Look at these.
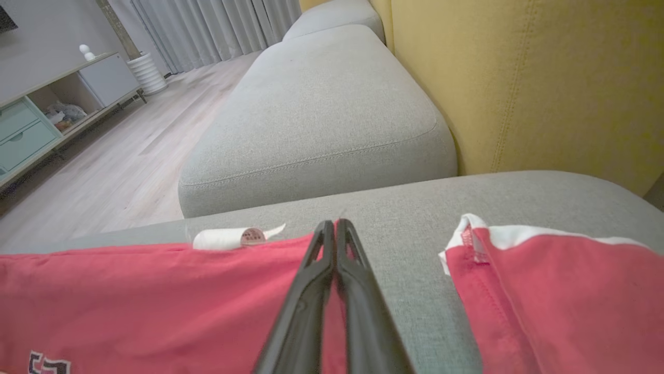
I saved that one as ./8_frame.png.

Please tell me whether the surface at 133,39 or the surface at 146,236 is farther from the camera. The surface at 133,39.
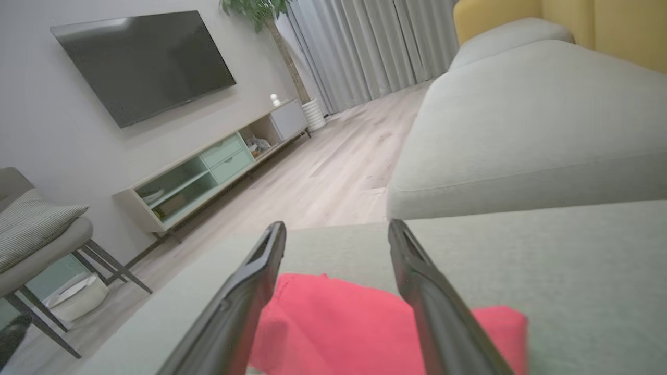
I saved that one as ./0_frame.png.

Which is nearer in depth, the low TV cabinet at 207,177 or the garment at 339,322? The garment.
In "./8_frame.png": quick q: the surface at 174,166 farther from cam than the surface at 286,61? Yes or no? Yes.
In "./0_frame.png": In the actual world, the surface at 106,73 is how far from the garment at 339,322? 2.45 meters.
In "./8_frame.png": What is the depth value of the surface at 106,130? 2.14 meters.
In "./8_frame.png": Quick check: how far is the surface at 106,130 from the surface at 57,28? 0.97 meters.
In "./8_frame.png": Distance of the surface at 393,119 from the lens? 0.45 meters.
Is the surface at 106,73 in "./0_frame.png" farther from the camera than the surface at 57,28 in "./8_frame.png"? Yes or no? No.
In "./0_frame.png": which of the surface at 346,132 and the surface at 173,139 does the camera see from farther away The surface at 346,132.
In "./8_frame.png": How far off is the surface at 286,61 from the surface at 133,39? 3.07 meters.
